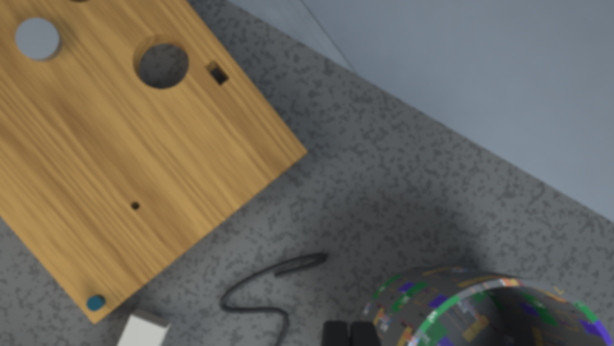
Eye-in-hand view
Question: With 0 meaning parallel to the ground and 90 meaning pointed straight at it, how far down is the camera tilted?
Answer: 82°

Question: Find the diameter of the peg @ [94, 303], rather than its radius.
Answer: 10mm

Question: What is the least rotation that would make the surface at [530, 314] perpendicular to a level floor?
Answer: 3°

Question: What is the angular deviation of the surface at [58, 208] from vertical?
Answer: 90°

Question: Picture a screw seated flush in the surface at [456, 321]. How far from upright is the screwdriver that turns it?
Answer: 0°

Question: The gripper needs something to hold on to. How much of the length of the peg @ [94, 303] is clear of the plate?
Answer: 8mm

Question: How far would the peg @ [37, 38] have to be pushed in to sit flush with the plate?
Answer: 6mm

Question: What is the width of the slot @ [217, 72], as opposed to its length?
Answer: 9mm

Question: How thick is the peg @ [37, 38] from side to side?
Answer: 26mm

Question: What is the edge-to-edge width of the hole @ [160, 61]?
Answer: 37mm

